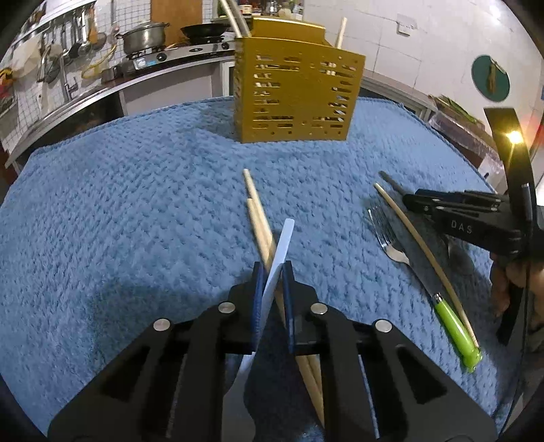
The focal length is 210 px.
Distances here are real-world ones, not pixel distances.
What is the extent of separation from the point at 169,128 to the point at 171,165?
0.106 m

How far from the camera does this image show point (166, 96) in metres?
0.852

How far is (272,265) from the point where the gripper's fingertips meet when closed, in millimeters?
4

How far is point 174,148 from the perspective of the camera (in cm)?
23.0

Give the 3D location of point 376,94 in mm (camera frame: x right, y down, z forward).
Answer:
(547, -638, 859)

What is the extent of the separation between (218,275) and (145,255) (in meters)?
0.060

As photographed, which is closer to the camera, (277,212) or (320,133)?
(277,212)

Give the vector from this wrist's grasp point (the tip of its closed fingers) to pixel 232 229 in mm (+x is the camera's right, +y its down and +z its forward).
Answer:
(-30, -25, 28)

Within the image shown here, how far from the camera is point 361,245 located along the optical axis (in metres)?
0.159

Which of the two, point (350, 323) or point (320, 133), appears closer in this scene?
point (350, 323)

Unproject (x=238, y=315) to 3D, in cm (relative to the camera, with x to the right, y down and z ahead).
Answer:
(-1.3, 3.9, 7.6)

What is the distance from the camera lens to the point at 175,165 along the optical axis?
20.7 cm

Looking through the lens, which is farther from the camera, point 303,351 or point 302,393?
point 302,393

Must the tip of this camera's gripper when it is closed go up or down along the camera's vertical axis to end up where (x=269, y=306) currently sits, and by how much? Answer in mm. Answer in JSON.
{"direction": "down", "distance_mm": 18}

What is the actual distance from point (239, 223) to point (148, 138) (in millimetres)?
207

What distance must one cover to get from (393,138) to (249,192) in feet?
0.986

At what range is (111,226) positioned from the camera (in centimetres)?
14.8

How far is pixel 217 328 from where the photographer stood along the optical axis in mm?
66

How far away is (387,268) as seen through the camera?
0.146 m

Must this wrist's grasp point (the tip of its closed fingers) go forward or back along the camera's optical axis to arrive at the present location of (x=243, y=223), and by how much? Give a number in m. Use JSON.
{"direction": "forward", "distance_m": 0.033}

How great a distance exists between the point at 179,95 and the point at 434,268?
1.223 m

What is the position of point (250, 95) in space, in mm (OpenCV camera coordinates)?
(-23, -132, 201)

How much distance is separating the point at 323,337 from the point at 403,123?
51.5 centimetres

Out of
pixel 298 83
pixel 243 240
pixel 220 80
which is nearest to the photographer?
pixel 243 240

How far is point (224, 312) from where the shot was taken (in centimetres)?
7.5

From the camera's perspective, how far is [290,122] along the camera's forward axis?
0.782 feet

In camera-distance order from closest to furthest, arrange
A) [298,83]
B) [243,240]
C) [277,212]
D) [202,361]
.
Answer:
[202,361] < [243,240] < [277,212] < [298,83]
